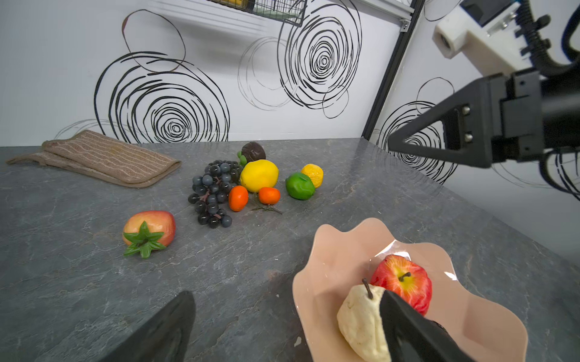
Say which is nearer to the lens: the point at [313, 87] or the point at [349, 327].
Going with the point at [349, 327].
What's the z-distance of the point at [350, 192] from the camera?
Close to 51.0 cm.
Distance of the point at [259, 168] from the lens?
Approximately 41.0 cm.
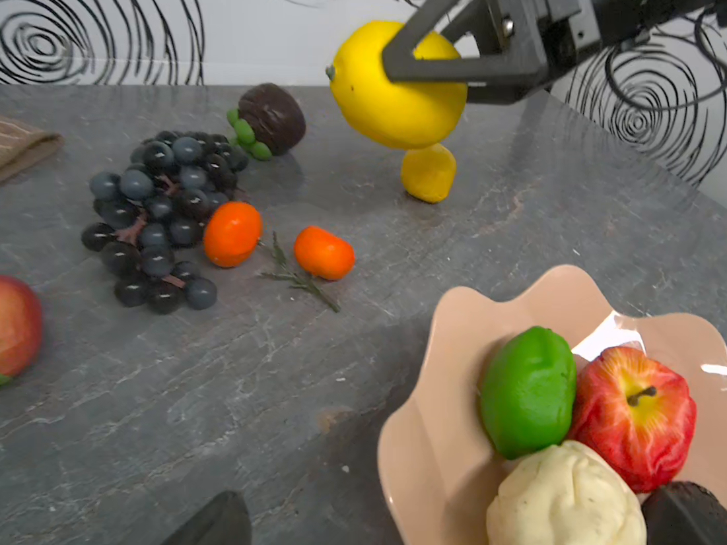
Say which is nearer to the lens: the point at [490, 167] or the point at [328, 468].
Going with the point at [328, 468].
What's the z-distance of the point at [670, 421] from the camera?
Close to 19.6 cm.
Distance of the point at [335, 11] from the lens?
Approximately 61.2 cm.
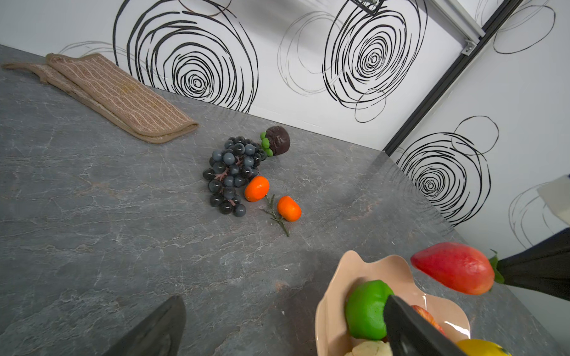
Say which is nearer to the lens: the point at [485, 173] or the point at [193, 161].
Going with the point at [193, 161].
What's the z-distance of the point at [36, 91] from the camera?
Close to 32.6 cm.
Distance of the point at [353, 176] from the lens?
Approximately 58.4 cm.
